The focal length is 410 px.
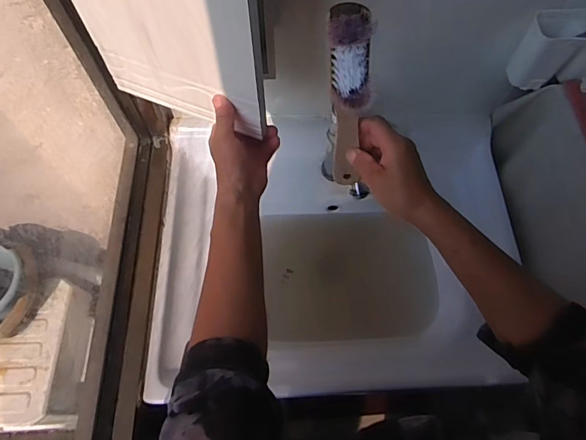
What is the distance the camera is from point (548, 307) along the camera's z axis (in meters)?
0.372

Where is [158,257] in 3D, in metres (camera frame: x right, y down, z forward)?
(-0.217, 0.061, 0.667)

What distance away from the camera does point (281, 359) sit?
0.618 m

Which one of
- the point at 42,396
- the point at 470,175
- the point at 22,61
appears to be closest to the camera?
the point at 22,61

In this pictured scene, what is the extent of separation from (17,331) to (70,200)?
1.307 ft

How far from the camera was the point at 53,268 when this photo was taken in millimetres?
1196

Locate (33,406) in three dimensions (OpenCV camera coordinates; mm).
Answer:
(-689, 497, 1119)

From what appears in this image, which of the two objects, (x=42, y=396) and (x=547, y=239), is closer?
(x=547, y=239)

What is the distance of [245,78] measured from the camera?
0.407 m

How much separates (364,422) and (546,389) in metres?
0.987

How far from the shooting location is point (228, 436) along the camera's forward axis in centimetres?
31.6

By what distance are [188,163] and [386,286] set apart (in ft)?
1.520

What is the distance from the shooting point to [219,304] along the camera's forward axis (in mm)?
401

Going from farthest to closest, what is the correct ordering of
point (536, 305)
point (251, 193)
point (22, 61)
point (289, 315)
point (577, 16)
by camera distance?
point (289, 315) → point (22, 61) → point (577, 16) → point (251, 193) → point (536, 305)

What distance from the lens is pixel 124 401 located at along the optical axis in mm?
572

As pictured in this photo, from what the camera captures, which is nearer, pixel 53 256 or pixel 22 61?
pixel 22 61

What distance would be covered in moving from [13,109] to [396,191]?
72.0 centimetres

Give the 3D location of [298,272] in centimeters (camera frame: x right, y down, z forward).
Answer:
(1.2, 11.4, 87.9)

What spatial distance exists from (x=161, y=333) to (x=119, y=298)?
80mm

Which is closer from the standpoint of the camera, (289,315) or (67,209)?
(289,315)

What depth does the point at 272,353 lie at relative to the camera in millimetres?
618

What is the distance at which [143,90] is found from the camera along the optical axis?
1.684ft

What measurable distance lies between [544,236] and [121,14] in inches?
25.66
